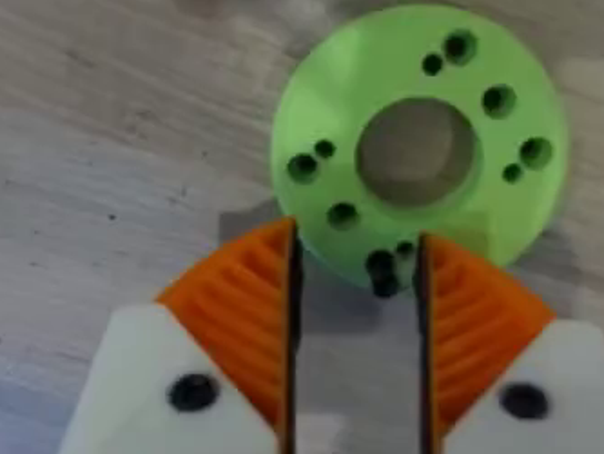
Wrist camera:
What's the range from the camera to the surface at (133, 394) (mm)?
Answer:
143 mm
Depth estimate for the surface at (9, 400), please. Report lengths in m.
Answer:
0.25 m
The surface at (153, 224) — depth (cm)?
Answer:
23 cm
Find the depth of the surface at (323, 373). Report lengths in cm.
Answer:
24 cm
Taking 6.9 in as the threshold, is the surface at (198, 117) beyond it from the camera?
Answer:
yes
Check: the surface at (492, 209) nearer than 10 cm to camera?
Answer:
no
